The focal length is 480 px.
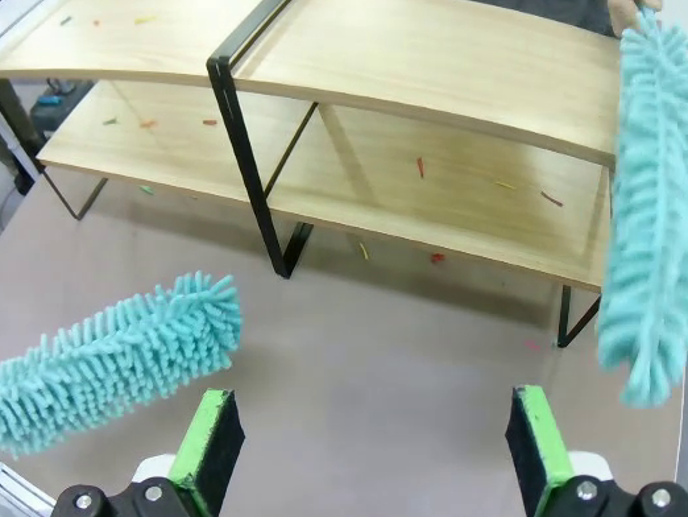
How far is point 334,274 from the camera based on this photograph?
670 mm

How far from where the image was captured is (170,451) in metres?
0.552

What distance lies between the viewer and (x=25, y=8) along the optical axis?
129.4 centimetres

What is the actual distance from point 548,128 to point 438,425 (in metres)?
0.377

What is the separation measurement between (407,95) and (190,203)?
500 millimetres

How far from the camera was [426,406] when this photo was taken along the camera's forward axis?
565 millimetres

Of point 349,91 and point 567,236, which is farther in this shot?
point 567,236

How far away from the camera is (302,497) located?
1.694 ft

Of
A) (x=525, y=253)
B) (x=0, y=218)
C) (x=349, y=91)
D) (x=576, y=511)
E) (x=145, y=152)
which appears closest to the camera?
(x=576, y=511)

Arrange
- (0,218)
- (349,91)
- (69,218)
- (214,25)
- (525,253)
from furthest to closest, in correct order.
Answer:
(0,218), (69,218), (525,253), (214,25), (349,91)

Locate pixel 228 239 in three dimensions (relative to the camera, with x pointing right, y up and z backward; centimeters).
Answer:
(-17.6, 2.9, -71.3)

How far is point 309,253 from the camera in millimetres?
690

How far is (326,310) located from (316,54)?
0.351 meters

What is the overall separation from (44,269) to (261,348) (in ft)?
1.406

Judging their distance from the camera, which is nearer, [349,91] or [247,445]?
[349,91]

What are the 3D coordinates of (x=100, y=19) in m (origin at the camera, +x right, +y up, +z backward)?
(-0.302, 0.295, -0.485)

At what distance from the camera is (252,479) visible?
0.531m

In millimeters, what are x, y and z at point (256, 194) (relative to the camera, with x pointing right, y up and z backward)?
(-96, 70, -513)

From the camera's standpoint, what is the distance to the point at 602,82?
366 mm

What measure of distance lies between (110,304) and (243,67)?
1.481 feet

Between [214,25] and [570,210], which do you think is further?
[570,210]

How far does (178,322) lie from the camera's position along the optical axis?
440mm

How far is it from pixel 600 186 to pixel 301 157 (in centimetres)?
37.3
